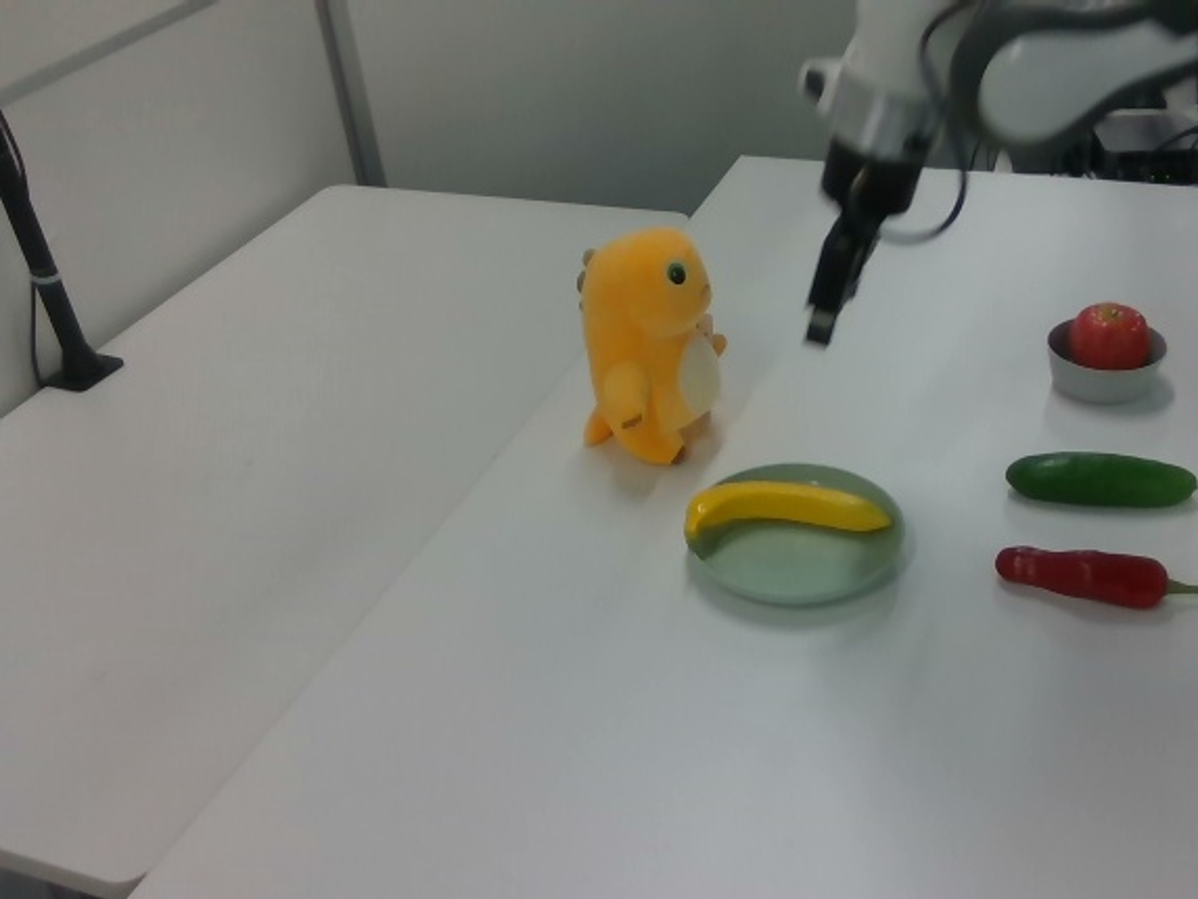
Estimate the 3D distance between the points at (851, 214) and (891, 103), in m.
0.095
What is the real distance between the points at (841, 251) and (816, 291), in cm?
3.8
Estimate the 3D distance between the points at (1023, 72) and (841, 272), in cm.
22.4
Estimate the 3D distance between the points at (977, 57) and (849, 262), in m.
0.199
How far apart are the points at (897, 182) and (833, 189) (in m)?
0.050
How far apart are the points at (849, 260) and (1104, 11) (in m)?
0.259
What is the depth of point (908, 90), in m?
0.920
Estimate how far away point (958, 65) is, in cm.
83.4
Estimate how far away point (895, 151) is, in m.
0.945
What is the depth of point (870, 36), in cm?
91.0
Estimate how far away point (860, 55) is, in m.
0.922
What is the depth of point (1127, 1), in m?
0.784
